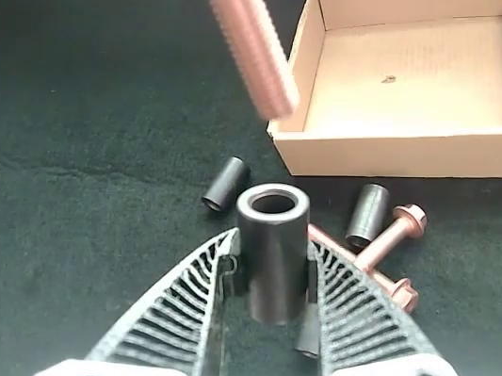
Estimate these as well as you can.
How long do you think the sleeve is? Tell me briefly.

My estimate is 4.1 centimeters.

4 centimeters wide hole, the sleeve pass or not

yes

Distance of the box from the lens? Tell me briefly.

Its depth is about 25.5 centimeters.

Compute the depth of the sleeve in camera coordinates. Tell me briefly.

Roughly 11.5 centimeters from the viewpoint.

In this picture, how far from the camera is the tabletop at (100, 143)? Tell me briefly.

About 38.4 centimeters from the camera.

